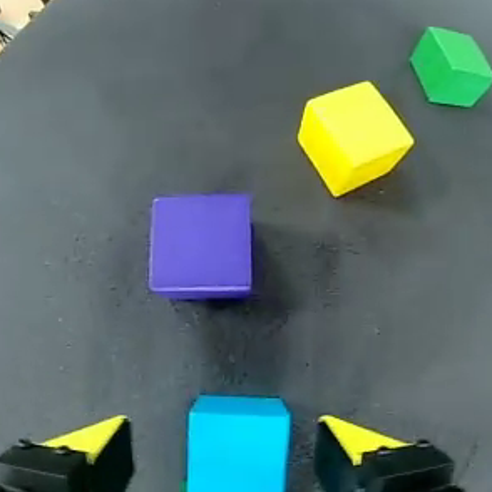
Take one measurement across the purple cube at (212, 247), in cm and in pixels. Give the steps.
Real size ≈ 3.0 cm
Opposite edges: (149, 247), (251, 247)
Size in pixels = 251 − 149 = 102 px
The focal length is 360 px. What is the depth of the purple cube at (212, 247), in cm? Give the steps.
Distance from the camera = focal length × real size ÷ size in pixels = 360 × 3.0 ÷ 102 = 10.6 cm
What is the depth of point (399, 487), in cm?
6.3
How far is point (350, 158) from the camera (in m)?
0.106
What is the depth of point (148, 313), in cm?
13.0
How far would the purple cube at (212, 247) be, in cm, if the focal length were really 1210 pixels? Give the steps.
Distance from the camera = focal length × real size ÷ size in pixels = 1210 × 3.0 ÷ 102 = 35.6 cm
